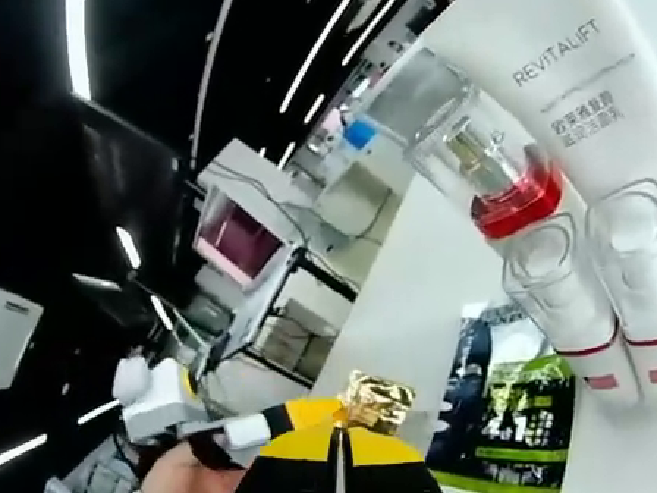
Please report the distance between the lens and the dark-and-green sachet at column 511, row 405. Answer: 0.157 metres
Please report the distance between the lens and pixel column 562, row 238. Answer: 0.072 metres
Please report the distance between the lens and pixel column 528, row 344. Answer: 0.178 metres
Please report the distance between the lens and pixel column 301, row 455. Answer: 0.074 metres
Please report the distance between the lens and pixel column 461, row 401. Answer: 0.198 metres
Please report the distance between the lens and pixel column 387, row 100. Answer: 1.058 metres
